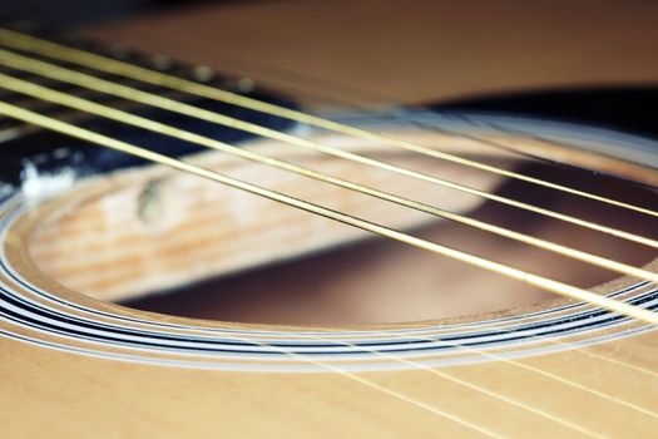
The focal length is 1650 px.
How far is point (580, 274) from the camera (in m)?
0.254
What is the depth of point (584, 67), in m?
0.286
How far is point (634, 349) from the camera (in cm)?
17.5
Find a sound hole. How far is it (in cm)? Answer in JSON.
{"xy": [420, 271], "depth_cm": 25.9}
